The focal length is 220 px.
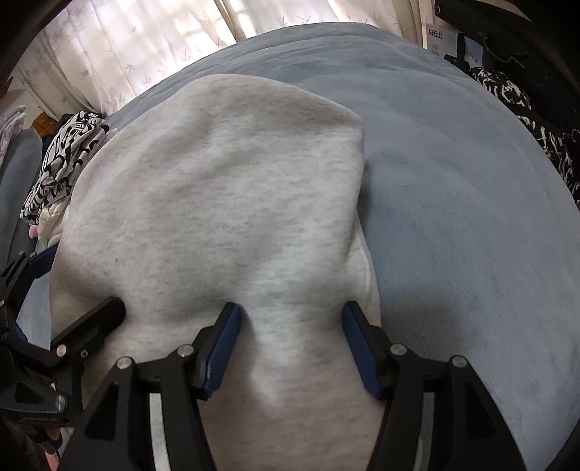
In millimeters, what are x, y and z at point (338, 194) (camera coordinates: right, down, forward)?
(28, -33, 128)

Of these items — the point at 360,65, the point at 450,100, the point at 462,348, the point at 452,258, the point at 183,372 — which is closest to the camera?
the point at 183,372

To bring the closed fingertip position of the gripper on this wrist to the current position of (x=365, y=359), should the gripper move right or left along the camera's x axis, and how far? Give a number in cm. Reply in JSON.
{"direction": "right", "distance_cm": 2.9}

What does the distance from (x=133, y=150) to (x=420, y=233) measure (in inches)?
8.73

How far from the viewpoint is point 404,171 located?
0.156m

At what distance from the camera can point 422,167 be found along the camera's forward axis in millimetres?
153

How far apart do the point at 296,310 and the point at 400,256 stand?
75mm

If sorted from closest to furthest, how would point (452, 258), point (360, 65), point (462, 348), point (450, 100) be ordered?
point (462, 348), point (452, 258), point (450, 100), point (360, 65)

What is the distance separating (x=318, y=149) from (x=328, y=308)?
10.2 cm

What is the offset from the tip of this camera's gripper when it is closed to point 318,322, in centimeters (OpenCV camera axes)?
(1.3, 0.1, -2.0)

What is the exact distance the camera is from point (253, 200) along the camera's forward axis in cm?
12.6

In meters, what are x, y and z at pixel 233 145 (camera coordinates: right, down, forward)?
(-0.039, -0.069, 0.133)

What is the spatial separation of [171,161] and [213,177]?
36mm

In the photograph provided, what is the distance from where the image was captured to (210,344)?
0.266ft

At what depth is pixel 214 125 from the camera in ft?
0.445

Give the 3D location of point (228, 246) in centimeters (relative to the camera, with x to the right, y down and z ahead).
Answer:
(-3.5, -0.2, 12.0)

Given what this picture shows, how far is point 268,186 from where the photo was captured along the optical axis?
0.423ft

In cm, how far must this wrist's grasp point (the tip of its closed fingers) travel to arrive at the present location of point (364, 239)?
6.3

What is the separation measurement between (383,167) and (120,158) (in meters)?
0.218

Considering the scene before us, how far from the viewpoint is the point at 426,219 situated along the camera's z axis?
0.135 metres

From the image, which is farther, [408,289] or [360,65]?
[360,65]

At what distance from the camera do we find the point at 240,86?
0.430 feet

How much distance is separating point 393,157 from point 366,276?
0.383 feet

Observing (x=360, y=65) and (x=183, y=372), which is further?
(x=360, y=65)

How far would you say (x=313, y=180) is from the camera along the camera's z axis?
0.131 m

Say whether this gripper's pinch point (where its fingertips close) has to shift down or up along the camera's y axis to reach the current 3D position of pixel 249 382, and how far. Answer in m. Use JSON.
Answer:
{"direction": "down", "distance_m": 0.029}

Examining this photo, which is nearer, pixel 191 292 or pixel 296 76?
pixel 191 292
